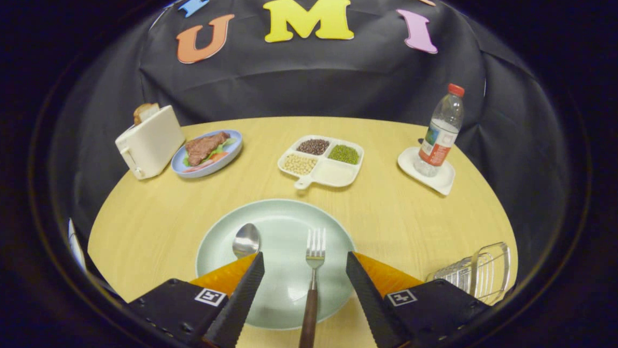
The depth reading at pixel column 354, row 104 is 26.6 inches.
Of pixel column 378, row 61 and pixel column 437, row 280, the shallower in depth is pixel column 437, row 280.
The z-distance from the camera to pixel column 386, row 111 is 26.9 inches.
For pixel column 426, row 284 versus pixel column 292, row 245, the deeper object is pixel column 292, row 245.
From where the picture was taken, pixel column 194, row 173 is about 12.2 inches away.
